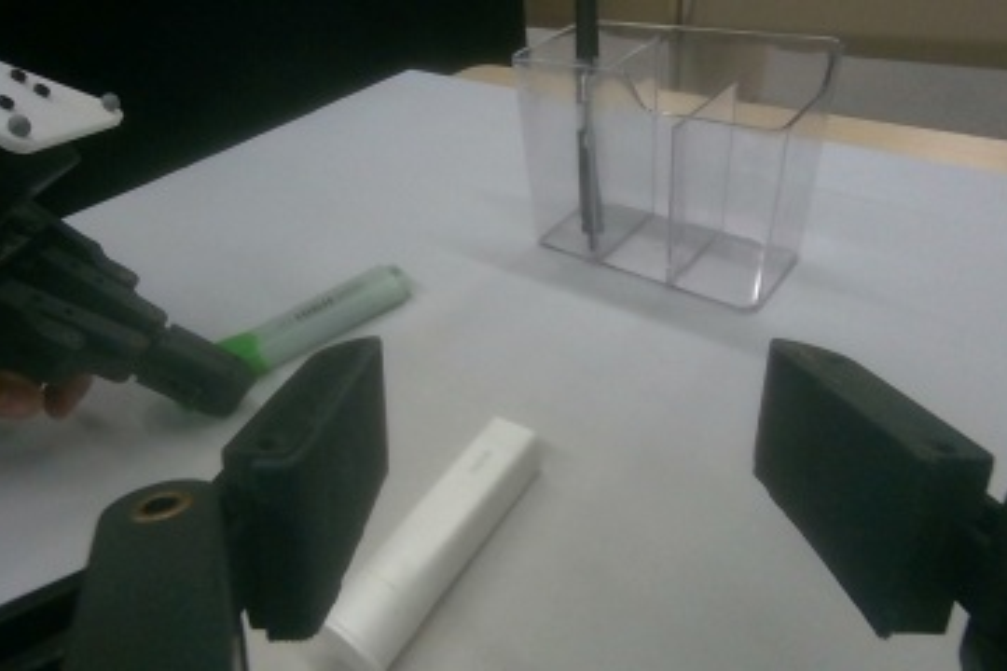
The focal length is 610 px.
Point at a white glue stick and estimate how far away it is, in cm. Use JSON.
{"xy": [387, 599], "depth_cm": 16.6}
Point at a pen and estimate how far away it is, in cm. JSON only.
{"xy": [586, 104], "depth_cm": 26.3}
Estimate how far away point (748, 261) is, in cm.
25.9
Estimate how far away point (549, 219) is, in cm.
32.2
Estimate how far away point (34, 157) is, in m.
0.205
